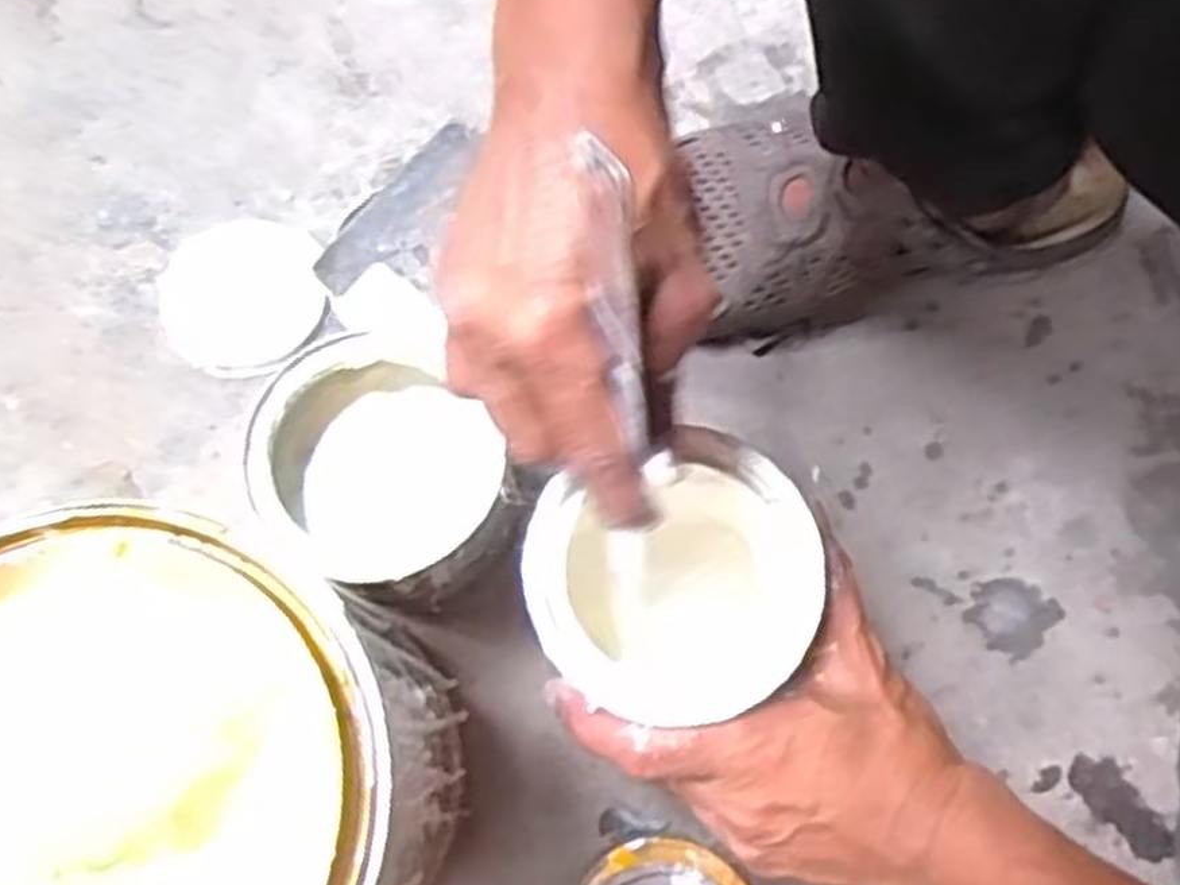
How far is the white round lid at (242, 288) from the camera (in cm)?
54.2
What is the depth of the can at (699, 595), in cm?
42.2
